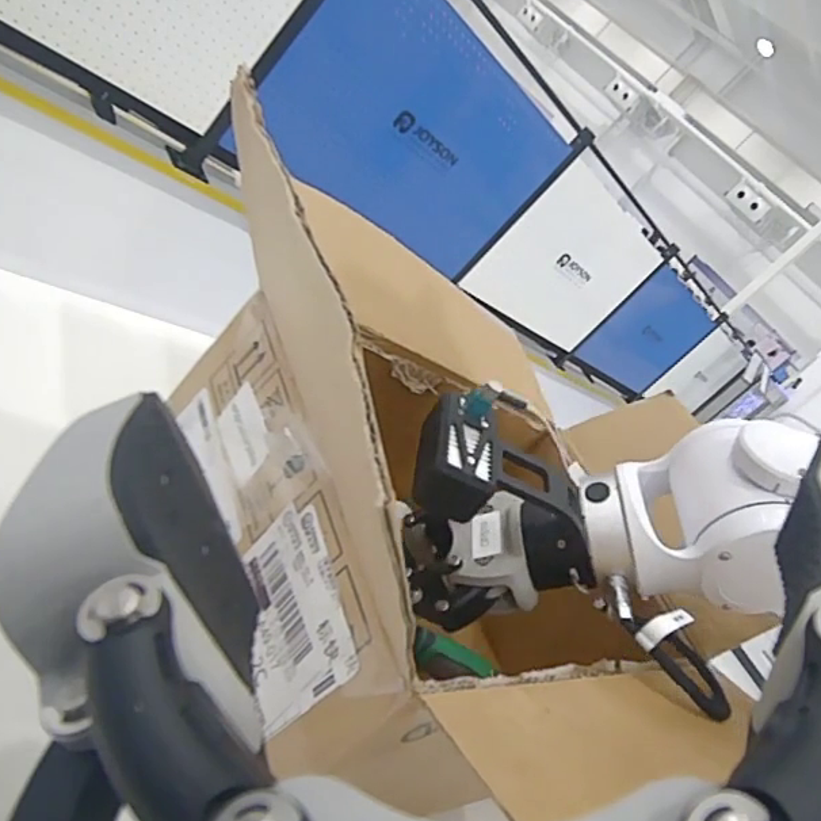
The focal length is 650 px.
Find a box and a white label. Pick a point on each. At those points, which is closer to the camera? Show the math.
Box: pixel (302, 412), depth: about 28.5 cm
White label: pixel (302, 650), depth: about 25.5 cm
Compare the depths: 25.5 < 28.5
Closer: white label
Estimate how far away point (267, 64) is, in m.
2.18
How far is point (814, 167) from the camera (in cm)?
713.2
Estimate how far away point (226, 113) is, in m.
2.25
